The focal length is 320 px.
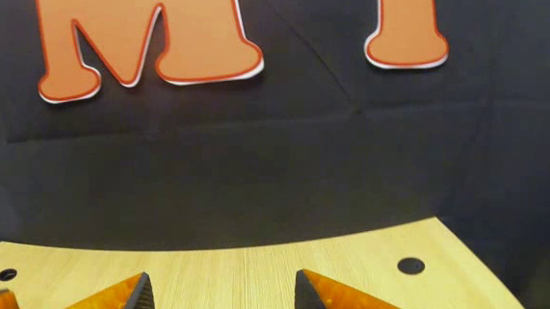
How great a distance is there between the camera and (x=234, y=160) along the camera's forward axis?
480 millimetres

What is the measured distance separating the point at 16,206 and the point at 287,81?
2.087 feet

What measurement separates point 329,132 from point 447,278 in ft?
1.200

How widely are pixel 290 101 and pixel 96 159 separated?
1.093ft

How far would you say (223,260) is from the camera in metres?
0.556

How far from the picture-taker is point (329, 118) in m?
0.459

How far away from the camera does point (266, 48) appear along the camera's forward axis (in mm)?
395

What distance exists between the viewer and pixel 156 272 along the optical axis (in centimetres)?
51.2

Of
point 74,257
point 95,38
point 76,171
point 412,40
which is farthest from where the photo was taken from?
point 74,257

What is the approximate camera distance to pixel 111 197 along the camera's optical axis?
49.7 centimetres

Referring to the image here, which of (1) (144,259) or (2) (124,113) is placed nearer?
(2) (124,113)

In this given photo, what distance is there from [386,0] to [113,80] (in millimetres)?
419

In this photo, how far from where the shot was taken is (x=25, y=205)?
49.4 centimetres

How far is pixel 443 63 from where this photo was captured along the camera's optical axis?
0.425 metres

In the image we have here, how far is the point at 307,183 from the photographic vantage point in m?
0.519

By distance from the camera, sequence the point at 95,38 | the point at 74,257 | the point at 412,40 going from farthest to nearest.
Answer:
the point at 74,257
the point at 412,40
the point at 95,38

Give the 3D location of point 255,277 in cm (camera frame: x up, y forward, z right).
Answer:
(-24.6, 50.5, -2.5)

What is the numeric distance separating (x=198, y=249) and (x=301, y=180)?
0.268 m

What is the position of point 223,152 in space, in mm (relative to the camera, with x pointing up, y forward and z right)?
(3, 471, -78)

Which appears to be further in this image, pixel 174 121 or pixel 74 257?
pixel 74 257

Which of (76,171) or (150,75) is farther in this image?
(76,171)

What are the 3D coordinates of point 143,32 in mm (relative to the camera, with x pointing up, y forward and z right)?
(190, 360, -173)

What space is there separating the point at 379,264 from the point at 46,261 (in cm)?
69.5
